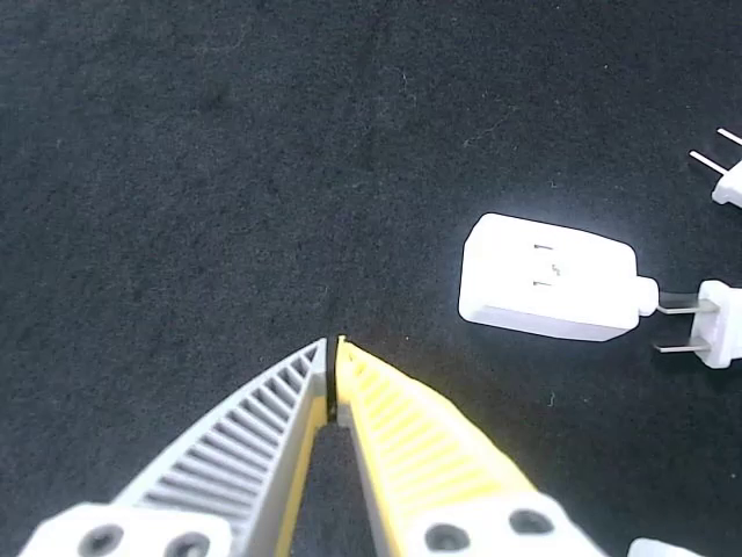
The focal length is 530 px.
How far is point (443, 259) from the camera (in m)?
0.176
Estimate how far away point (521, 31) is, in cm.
21.1
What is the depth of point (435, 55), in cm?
20.8
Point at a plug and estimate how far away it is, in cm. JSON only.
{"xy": [535, 277], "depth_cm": 15.1}
